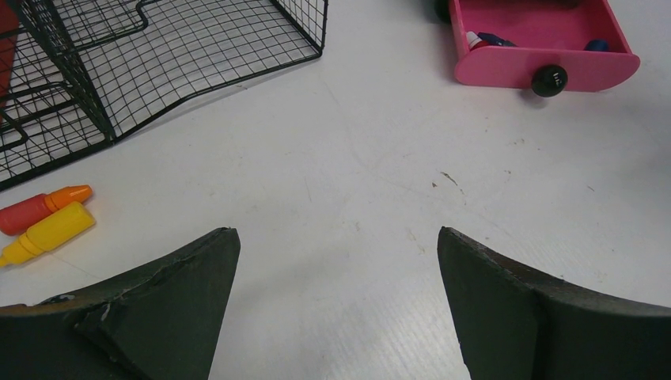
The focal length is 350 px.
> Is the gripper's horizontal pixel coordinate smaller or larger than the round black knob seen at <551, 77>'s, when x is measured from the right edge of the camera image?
larger
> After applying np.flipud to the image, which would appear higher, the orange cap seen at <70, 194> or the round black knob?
the orange cap
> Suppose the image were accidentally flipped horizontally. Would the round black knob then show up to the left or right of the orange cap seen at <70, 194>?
left
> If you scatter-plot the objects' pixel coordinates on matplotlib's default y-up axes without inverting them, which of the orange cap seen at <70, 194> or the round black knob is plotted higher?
the orange cap
